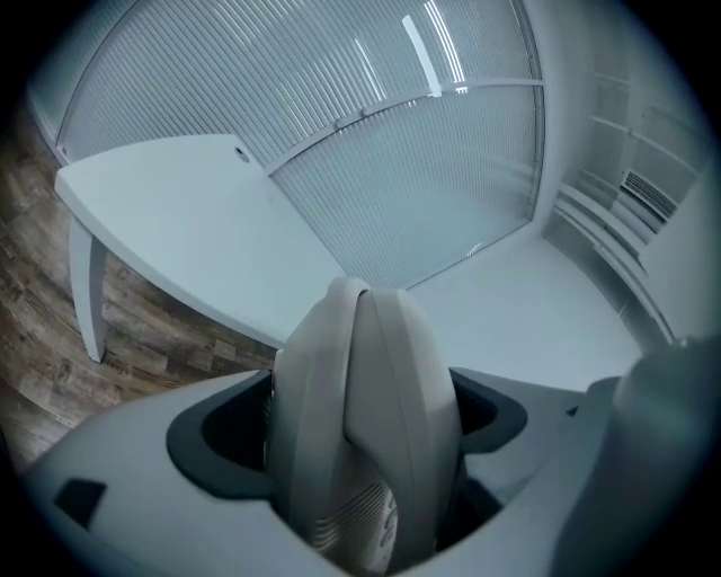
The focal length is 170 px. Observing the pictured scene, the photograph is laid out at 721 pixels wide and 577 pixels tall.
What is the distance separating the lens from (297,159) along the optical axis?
0.553m

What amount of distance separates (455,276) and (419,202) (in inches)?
27.28

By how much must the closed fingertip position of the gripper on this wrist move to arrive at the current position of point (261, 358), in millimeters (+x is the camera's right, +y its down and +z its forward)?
(-678, 427, 896)

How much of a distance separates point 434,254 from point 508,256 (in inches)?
27.30

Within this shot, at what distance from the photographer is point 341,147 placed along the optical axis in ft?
1.836

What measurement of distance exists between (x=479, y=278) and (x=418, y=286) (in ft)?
1.582

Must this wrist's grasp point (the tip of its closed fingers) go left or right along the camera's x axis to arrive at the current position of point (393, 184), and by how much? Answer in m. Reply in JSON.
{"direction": "right", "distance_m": 0.145}

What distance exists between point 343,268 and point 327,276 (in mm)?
345

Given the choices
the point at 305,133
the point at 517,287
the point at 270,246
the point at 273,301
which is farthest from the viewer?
the point at 517,287

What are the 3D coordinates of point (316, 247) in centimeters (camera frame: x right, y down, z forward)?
(-20.0, -18.1, 73.1)

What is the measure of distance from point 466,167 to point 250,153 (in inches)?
39.66

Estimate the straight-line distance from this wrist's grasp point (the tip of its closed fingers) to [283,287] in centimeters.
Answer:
31.2

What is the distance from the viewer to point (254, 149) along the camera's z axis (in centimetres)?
46.3

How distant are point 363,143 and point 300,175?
287 mm

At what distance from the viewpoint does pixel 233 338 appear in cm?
88.5

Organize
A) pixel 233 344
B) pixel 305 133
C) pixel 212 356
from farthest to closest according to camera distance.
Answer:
pixel 233 344 > pixel 212 356 > pixel 305 133

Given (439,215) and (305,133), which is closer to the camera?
(305,133)

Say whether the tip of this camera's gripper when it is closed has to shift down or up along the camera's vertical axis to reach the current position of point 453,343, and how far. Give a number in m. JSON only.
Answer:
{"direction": "down", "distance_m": 0.328}

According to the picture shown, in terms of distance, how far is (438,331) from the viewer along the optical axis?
44.25 inches

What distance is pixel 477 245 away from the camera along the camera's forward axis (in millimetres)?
1154

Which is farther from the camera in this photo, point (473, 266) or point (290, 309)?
point (473, 266)

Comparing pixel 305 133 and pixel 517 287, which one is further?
pixel 517 287

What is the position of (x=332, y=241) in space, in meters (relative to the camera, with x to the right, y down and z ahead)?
(-0.149, -0.245, 0.875)

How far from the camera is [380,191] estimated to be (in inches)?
28.83

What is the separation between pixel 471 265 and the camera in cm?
120.5

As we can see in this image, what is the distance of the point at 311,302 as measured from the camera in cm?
45.2

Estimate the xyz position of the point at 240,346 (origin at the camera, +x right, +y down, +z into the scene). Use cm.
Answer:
(-75.5, 36.7, 90.5)
